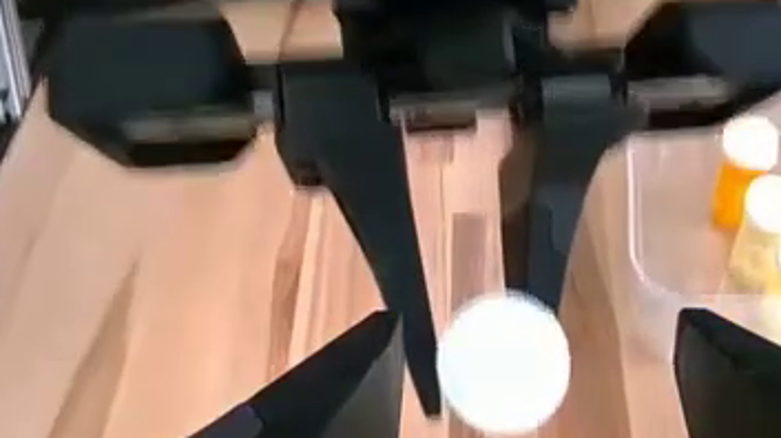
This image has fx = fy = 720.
The breadth of the white round cap near [503, 350] is about twenty-six millimetres.
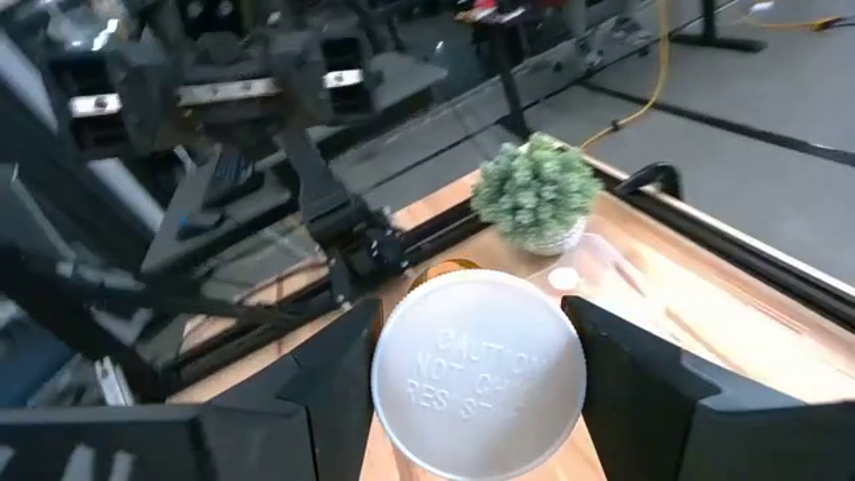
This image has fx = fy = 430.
The breadth of the green plant is about one hundred thirty-six millimetres.
